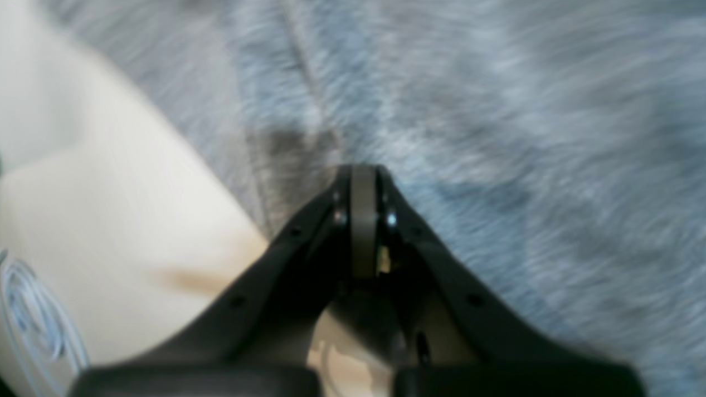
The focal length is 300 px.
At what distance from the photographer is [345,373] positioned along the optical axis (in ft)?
0.516

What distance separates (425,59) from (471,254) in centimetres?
8.3

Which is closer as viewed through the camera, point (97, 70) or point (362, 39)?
point (362, 39)

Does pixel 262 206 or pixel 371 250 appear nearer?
pixel 371 250

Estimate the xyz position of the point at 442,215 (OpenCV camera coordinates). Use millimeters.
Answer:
(38, 7, 128)

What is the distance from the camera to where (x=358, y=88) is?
12.8 centimetres

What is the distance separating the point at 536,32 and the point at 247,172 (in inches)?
5.49

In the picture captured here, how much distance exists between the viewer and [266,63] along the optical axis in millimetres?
140

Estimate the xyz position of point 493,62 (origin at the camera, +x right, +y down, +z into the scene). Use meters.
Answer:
(0.053, -0.052, 0.113)

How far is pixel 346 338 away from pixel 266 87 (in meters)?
0.128

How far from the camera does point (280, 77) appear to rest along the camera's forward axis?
13.9 centimetres

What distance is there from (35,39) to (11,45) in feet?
0.077

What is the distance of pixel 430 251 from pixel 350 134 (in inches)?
2.88

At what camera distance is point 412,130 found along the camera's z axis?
0.412 ft

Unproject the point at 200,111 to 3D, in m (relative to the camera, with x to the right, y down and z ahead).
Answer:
(-0.081, -0.046, 0.162)

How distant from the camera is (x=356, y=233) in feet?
0.319

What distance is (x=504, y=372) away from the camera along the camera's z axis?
3.8 centimetres

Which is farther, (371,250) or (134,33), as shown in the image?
(134,33)

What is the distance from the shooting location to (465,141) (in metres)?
0.121

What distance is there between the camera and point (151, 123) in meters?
0.178

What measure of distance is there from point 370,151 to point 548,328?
0.109 metres
